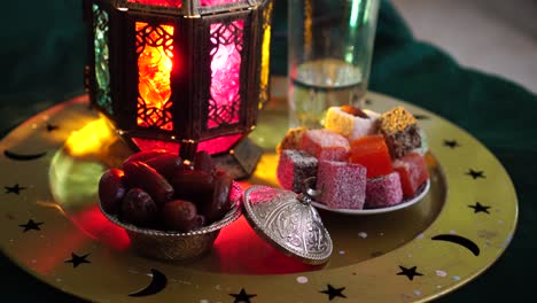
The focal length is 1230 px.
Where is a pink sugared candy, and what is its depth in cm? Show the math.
Pixel: (342, 184)
Edge pixels: (319, 166), (364, 201)
Apparent size = sqrt((364 - 319)**2 + (201 - 166)**2) = 57 px
True size ~ 4.0 cm
Distance from the camera = focal length * true size / apparent size = 1230 * 4.0 / 57 = 86.3 cm
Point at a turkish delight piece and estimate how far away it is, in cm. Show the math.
Pixel: (399, 131)
Edge pixels: (394, 108), (406, 153)
Apparent size = sqrt((406 - 394)**2 + (153 - 108)**2) = 47 px
True size ~ 3.5 cm
Distance from the camera = focal length * true size / apparent size = 1230 * 3.5 / 47 = 91.6 cm
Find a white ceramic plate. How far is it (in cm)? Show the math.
Pixel: (380, 209)
Edge pixels: (316, 207), (428, 191)
Apparent size = sqrt((428 - 316)**2 + (207 - 191)**2) = 113 px
True size ~ 8.5 cm
Distance from the camera = focal length * true size / apparent size = 1230 * 8.5 / 113 = 92.5 cm
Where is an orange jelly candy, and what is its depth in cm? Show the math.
Pixel: (411, 172)
Edge pixels: (411, 195), (412, 153)
Apparent size = sqrt((412 - 411)**2 + (195 - 153)**2) = 42 px
True size ~ 3.1 cm
Distance from the camera = focal length * true size / apparent size = 1230 * 3.1 / 42 = 90.8 cm
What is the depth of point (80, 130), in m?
1.011
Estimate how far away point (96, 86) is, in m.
0.923
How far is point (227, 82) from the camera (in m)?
0.887
